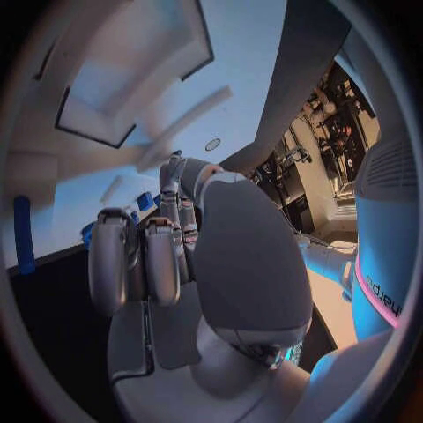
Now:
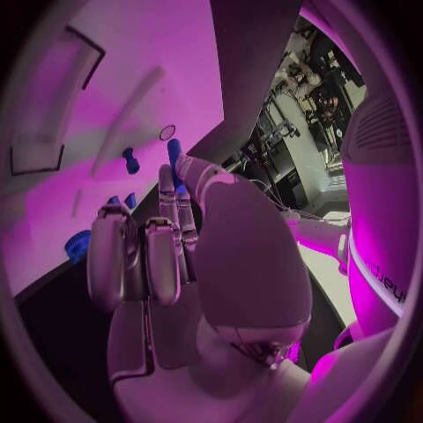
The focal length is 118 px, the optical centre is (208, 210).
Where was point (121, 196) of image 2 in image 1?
[154, 193]
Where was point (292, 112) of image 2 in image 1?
[305, 137]
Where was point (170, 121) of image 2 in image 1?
[218, 135]
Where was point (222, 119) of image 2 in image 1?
[253, 140]
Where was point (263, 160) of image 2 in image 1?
[277, 182]
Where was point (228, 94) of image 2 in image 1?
[264, 121]
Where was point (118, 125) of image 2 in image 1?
[178, 127]
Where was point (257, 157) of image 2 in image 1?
[272, 178]
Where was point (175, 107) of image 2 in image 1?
[226, 124]
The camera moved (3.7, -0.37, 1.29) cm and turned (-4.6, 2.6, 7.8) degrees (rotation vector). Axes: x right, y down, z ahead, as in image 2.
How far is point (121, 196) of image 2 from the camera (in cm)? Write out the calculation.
Same point in image 1: (154, 193)
Lens distortion: too large to triangulate
Depth by eye ≈ 15.7 cm
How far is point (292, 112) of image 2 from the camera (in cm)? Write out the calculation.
Same point in image 1: (305, 137)
Lens distortion: too large to triangulate
Depth by eye ≈ 178.5 cm
